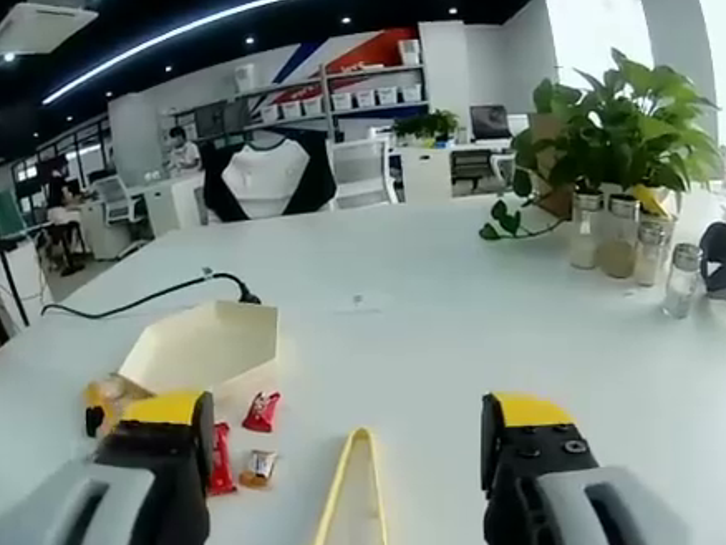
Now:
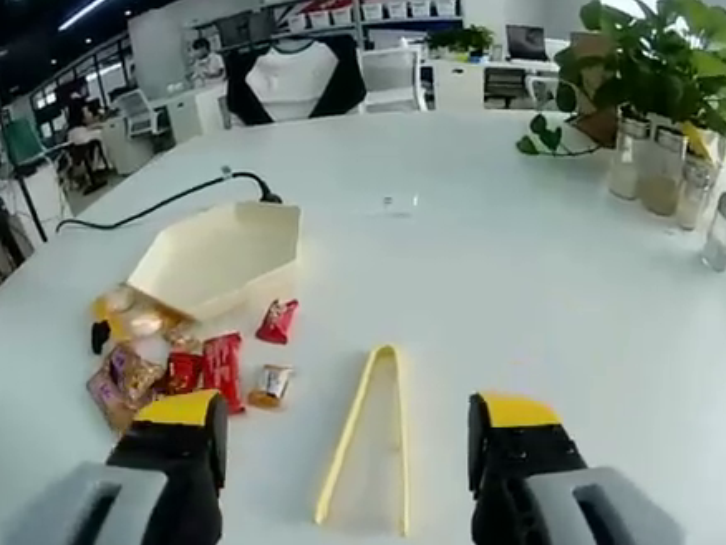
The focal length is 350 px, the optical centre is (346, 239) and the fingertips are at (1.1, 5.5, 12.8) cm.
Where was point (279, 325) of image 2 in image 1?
[263, 415]
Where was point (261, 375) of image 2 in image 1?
[249, 458]
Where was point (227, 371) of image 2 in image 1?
[218, 456]
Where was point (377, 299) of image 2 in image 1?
[351, 389]
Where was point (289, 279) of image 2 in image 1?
[270, 374]
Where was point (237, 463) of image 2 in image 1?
[229, 533]
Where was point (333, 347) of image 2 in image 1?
[313, 434]
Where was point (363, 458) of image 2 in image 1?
[346, 525]
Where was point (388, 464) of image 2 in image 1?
[368, 529]
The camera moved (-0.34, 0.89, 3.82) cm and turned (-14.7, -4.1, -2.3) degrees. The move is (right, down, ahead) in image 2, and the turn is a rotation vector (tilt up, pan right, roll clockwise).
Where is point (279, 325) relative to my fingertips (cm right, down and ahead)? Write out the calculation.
In image 1: (263, 415)
Lens distortion: too large to triangulate
Estimated depth ≈ 28.2 cm
Right of the camera ≈ -5.6 cm
Down from the camera ≈ 7.2 cm
From the fingertips = (right, down, depth) - fingertips = (-5.6, 7.2, 28.2) - (1.1, 5.5, 12.8) = (-6.7, 1.7, 15.4) cm
Between the fingers? no
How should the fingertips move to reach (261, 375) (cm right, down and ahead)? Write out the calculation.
In image 1: (249, 458)
Lens distortion: too large to triangulate
Estimated depth ≈ 24.3 cm
Right of the camera ≈ -6.4 cm
Down from the camera ≈ 10.2 cm
From the fingertips = (right, down, depth) - fingertips = (-6.4, 10.2, 24.3) - (1.1, 5.5, 12.8) = (-7.5, 4.7, 11.5) cm
Between the fingers? no
